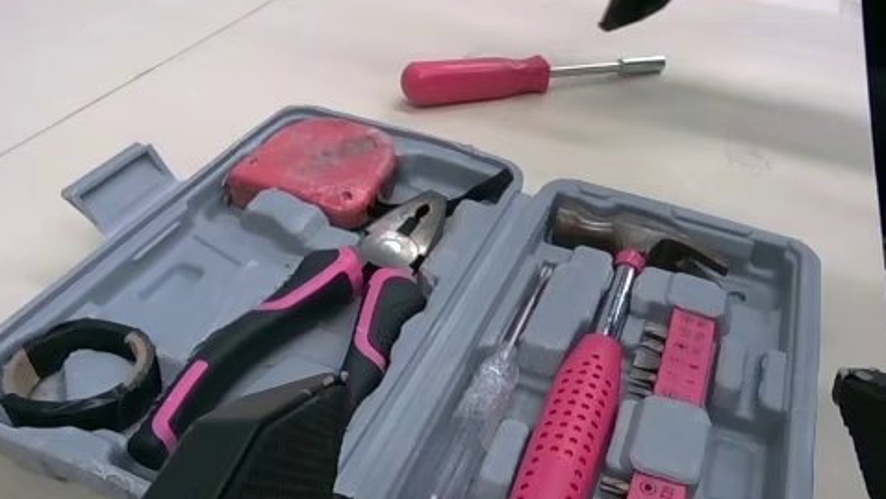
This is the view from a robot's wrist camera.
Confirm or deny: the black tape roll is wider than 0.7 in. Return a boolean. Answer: true
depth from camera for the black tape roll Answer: 8.1 in
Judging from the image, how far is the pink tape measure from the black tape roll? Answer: 5.4 in
